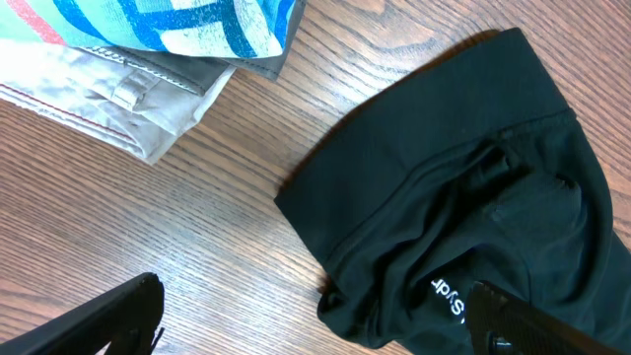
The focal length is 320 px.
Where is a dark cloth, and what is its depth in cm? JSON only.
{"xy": [448, 196], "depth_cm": 21.3}
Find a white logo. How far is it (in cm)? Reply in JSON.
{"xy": [444, 290], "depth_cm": 20.4}
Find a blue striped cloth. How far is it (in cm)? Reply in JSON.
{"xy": [229, 29], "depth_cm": 11.4}
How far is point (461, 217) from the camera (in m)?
0.202
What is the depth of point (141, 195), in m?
0.209
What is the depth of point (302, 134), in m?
0.209
